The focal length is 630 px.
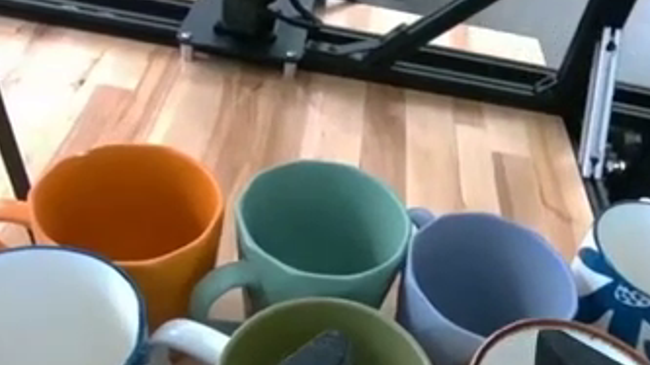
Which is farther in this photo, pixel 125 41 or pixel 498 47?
pixel 498 47

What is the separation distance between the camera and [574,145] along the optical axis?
676mm

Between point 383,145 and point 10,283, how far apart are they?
41.0cm

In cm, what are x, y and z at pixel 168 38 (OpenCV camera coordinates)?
(-16.1, -15.0, 70.7)

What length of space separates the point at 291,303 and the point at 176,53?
0.47 meters

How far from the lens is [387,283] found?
0.31 meters

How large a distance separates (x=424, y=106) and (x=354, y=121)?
91 millimetres

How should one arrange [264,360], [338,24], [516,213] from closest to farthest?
[264,360] < [516,213] < [338,24]

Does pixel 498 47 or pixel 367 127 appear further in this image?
pixel 498 47

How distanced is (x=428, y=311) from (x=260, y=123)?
0.37 metres

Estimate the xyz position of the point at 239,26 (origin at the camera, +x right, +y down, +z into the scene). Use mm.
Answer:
(-87, -161, 693)

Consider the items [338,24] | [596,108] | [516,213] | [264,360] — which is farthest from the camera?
[338,24]

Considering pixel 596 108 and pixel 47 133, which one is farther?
pixel 596 108

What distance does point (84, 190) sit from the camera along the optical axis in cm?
34.1

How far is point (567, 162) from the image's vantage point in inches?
25.42

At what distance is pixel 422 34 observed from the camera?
67.2 centimetres

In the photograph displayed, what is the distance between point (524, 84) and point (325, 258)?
0.45m

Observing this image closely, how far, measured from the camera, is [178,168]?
1.144 ft

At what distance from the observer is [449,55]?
74.7cm

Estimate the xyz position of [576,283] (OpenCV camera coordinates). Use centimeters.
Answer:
(13.7, 5.5, 32.9)

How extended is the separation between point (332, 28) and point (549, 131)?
0.894 feet

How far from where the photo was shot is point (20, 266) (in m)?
0.27

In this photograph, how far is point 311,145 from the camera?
1.995 feet
